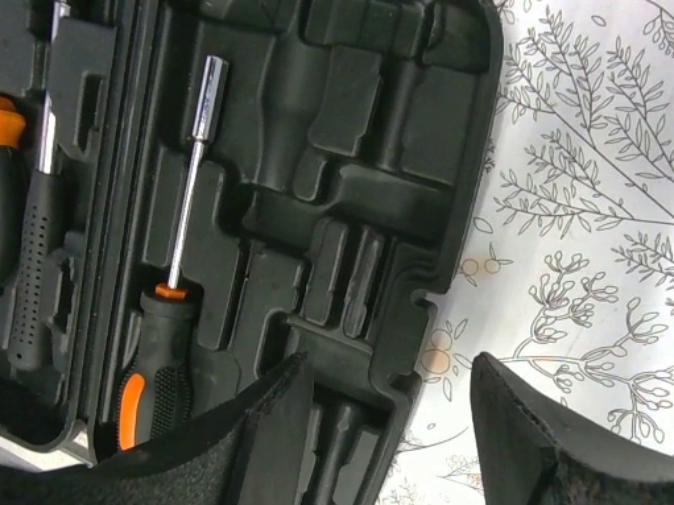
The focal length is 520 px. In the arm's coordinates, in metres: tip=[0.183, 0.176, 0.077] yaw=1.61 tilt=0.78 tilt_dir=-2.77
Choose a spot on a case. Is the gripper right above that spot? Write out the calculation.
Case: pixel (342, 168)
Spot straight below the gripper: (426, 334)
Gap right in the picture: about -0.043 m
Gap up in the picture: about 0.063 m
Picture right, in the arm's axes = (cos(yaw), sin(yaw)) = (cos(1.61), sin(1.61)) = (-0.039, 0.999)
Picture up, in the arm's axes = (-sin(yaw), cos(yaw)) = (-0.999, -0.039)
Move = gap right * picture right + gap up * picture up = -0.043 * (-0.039, 0.999) + 0.063 * (-0.999, -0.039) = (-0.061, -0.045) m
Target = tip + move = (0.183, 0.176) + (-0.061, -0.045) = (0.122, 0.131) m
Distance to move = sqrt((-0.061)^2 + (-0.045)^2) = 0.076 m
Lined up (within 0.02 m)? 0.076 >= 0.02, so no
